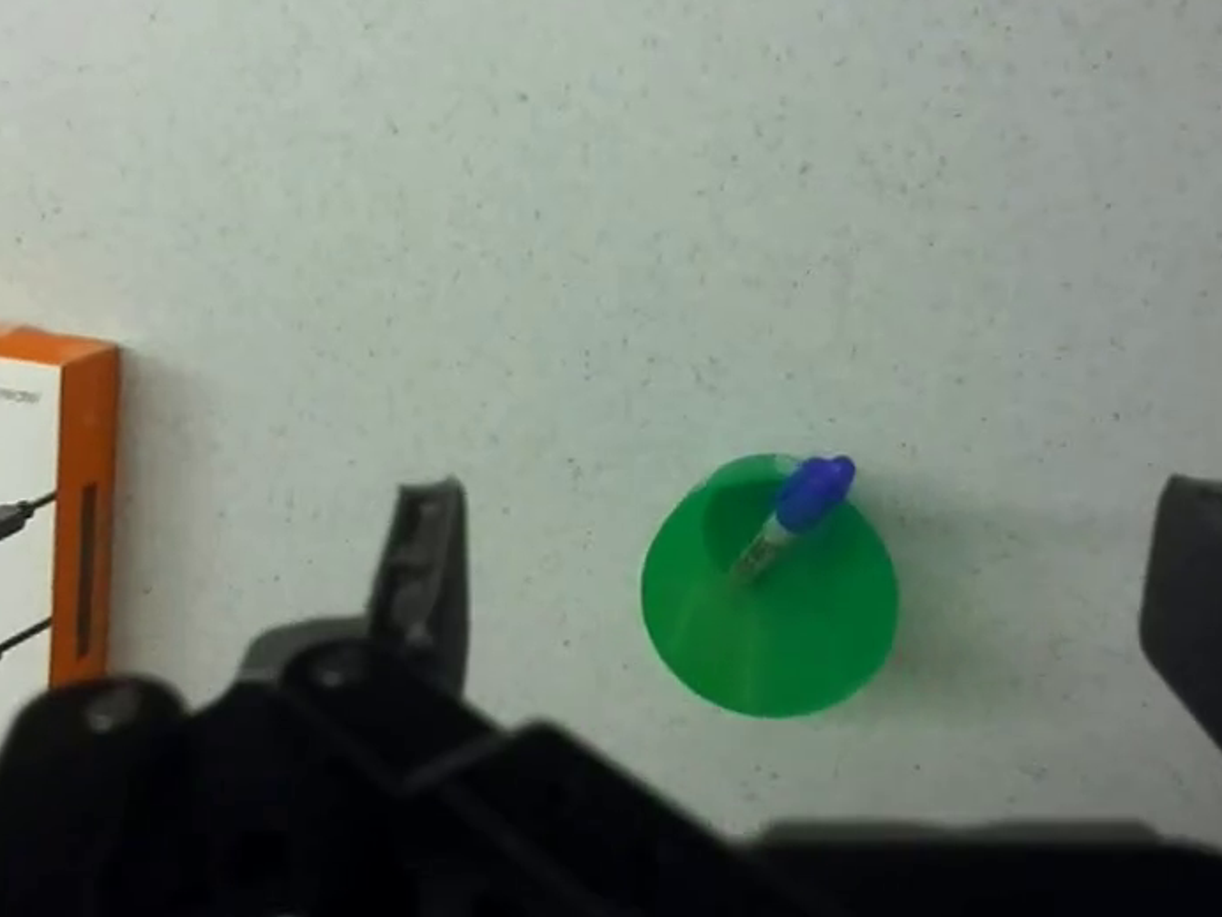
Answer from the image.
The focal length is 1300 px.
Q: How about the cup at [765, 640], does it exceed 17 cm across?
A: no
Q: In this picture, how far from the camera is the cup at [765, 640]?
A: ~39.4 cm
